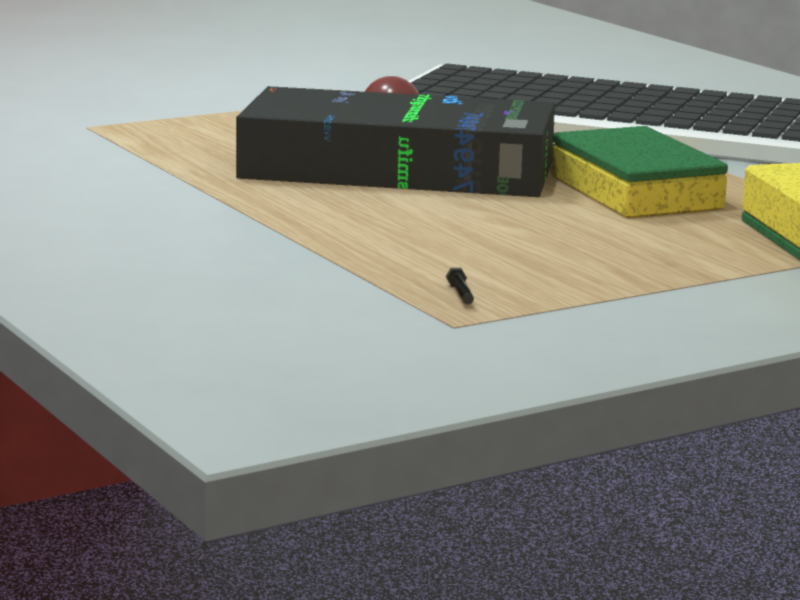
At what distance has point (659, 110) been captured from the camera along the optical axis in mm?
1370

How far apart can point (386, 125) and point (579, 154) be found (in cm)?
11.5

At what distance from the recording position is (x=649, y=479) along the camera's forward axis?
2.79 m

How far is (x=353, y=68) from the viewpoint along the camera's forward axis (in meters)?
1.56

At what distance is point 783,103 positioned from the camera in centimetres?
139.9

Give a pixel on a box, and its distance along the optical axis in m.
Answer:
(396, 141), 1.223 m

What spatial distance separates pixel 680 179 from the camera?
118.7cm

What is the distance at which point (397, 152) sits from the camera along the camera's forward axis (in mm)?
1225

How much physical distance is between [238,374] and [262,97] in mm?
388

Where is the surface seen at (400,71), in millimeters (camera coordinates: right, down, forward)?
(0, -171, 1554)

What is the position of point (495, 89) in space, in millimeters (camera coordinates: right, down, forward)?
(65, -144, 1420)

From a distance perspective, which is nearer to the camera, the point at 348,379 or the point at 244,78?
the point at 348,379

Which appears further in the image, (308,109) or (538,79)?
(538,79)

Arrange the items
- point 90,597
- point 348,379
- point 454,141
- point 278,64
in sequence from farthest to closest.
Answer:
point 90,597, point 278,64, point 454,141, point 348,379

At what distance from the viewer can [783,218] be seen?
112.6 cm

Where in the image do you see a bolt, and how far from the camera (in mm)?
[460, 284], 1035 mm

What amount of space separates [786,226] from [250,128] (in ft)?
1.06

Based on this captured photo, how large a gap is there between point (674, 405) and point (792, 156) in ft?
1.34

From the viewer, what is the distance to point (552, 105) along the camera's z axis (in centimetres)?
127.9
